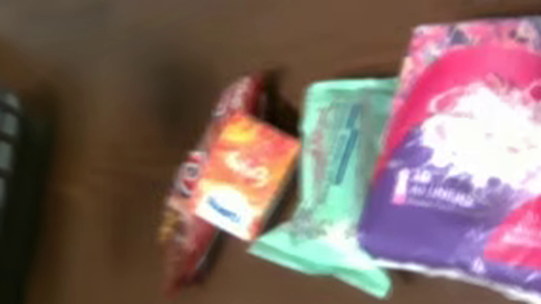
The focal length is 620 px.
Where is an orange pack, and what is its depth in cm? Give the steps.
Pixel: (251, 156)
Edges: (218, 225), (267, 126)
Size in the image = √((267 - 218)² + (225 - 126)²) = 110 px
Real size ≈ 6.9 cm
Depth = focal length × real size / size in the image = 620 × 6.9 / 110 = 38.9 cm
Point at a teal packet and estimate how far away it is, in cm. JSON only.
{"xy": [310, 244], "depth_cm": 33.6}
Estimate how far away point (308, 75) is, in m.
0.422
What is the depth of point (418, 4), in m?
0.375
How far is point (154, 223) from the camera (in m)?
0.491
